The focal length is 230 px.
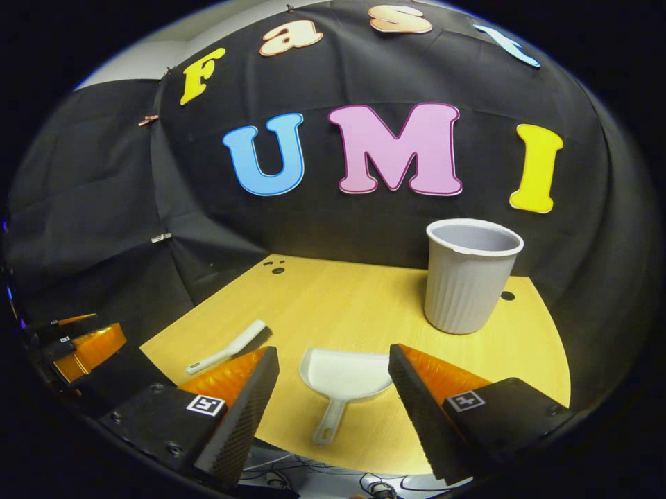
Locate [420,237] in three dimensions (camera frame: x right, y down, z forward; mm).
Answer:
(284, -46, 678)

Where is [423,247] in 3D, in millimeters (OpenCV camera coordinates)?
(302, -8, 697)

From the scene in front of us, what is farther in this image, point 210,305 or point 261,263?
point 261,263

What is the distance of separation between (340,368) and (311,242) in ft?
1.801

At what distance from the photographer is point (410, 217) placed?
0.648 metres

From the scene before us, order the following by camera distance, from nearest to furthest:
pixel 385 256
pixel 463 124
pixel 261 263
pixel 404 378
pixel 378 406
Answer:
pixel 404 378 → pixel 378 406 → pixel 463 124 → pixel 385 256 → pixel 261 263

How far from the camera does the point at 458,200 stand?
0.557 m

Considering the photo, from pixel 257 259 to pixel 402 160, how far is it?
80.2 cm

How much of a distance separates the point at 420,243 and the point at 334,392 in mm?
561

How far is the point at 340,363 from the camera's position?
16.55 inches

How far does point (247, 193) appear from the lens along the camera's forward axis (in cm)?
78.9

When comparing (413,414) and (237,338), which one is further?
(237,338)

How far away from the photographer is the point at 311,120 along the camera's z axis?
552 mm

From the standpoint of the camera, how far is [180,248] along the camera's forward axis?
851mm

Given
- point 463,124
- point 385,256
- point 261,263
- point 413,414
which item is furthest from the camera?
point 261,263

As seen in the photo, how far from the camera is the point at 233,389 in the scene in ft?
0.270

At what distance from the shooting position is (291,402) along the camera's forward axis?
338 mm

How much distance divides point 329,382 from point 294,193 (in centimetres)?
64.2

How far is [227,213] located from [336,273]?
0.554 meters

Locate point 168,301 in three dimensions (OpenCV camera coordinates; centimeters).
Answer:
(-77.3, 27.4, 80.7)

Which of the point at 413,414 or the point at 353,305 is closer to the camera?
the point at 413,414

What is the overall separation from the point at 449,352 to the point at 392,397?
0.192 m

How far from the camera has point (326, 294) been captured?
0.713m
